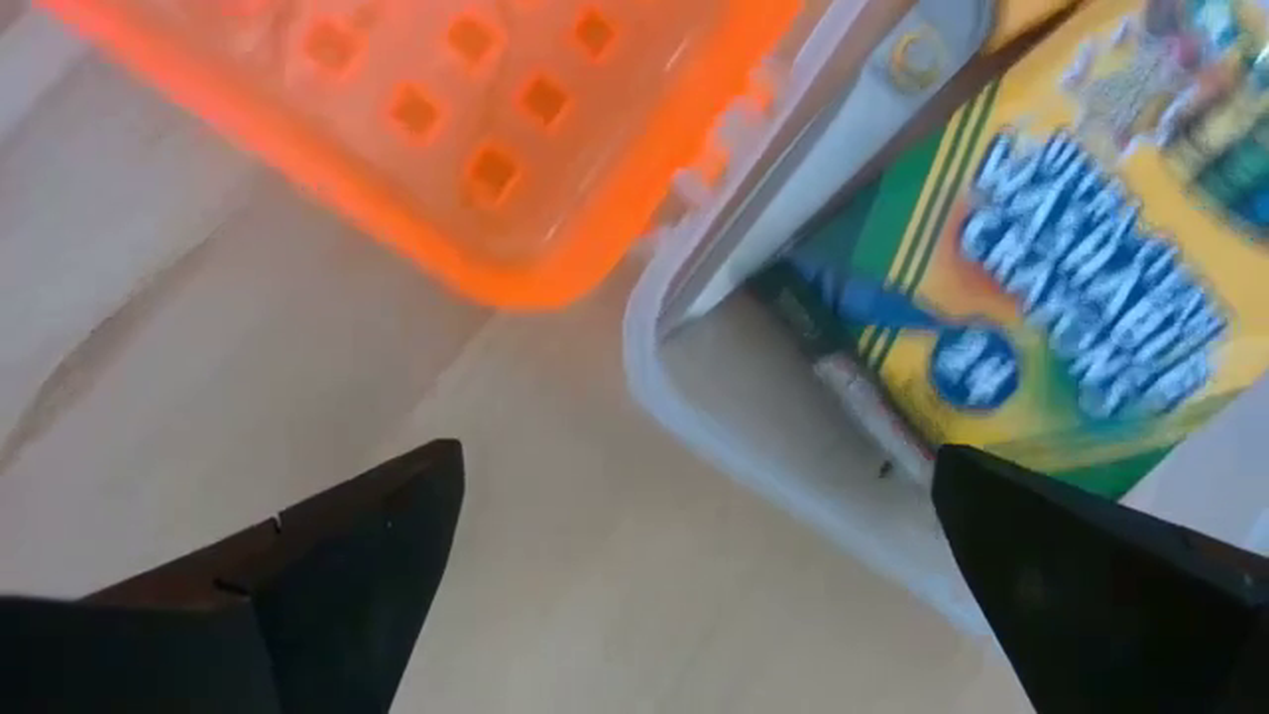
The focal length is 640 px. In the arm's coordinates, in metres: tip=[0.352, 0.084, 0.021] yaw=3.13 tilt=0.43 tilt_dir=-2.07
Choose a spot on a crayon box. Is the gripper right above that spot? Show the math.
Crayon box: pixel (1071, 260)
Where the gripper would land: (660, 457)
Offset right in the image ≈ 0.064 m
Offset up in the image ≈ 0.037 m
Image right, in the arm's axes = (cos(yaw), sin(yaw)) = (cos(3.13), sin(3.13)) = (-1.000, 0.012)
Image up, in the arm's axes = (-sin(yaw), cos(yaw)) = (-0.012, -1.000)
Move = offset right · image right + offset up · image up = 0.064 · (-1.000, 0.012) + 0.037 · (-0.012, -1.000) = (-0.064, -0.036) m
Target = tip + move = (0.352, 0.084) + (-0.064, -0.036) = (0.288, 0.048) m
Length of the move = √((-0.064)² + (-0.036)²) = 0.073 m
Lined up (within 0.02 m)? 0.073 ≥ 0.02, so no
